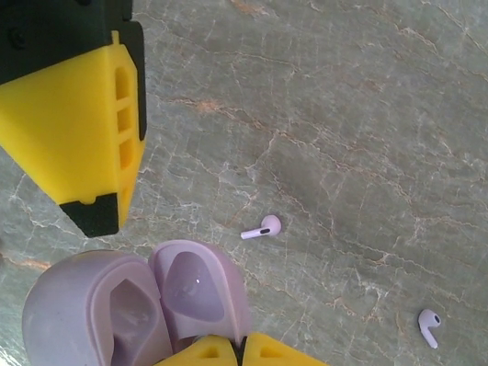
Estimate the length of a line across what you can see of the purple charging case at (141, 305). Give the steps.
True size ≈ 5.0 cm
Endpoints: (31, 362), (230, 261)
Size in the image = √((230 - 31)² + (362 - 261)²) = 223 px
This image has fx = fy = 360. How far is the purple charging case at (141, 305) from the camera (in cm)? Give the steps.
Depth = focal length · true size / size in the image = 360 · 5.0 / 223 = 8.1 cm
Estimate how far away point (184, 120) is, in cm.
29.5
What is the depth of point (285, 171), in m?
0.302
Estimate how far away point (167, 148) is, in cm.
29.0
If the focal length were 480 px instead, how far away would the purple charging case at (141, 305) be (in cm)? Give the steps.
Depth = focal length · true size / size in the image = 480 · 5.0 / 223 = 10.8 cm
